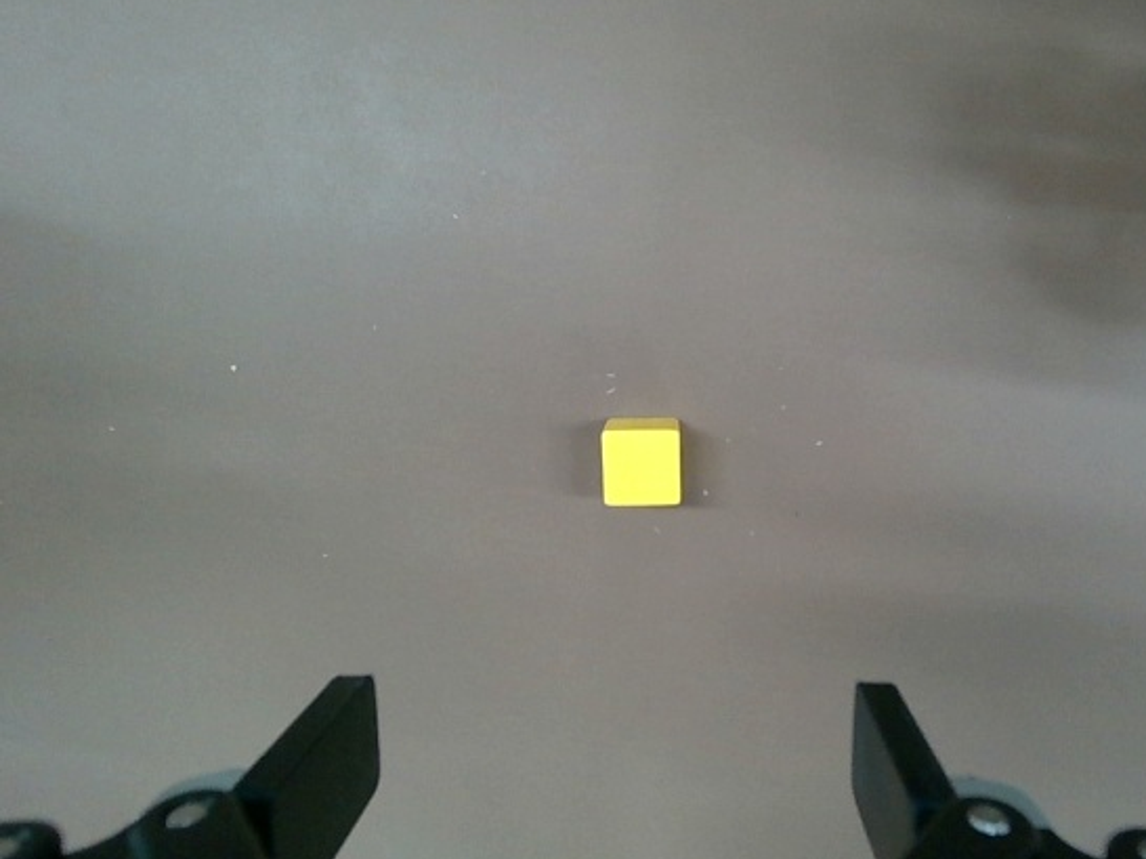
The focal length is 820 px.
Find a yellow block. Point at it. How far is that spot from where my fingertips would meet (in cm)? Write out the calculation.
Where the fingertips would meet: at (623, 702), depth ≈ 16.4 cm
Yellow block: at (641, 446), depth ≈ 52.3 cm
Forward = object depth - fingertip depth = 52.3 - 16.4 = 35.9 cm
Right of the fingertips ≈ -1.2 cm
Down from the fingertips ≈ -3.4 cm
Straight-line distance = √(forward² + right² + down²) = √(35.9² + (-1.2)² + (-3.4)²) = 36.1 cm
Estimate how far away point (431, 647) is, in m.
0.60
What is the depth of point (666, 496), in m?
0.53
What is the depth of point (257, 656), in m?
0.60
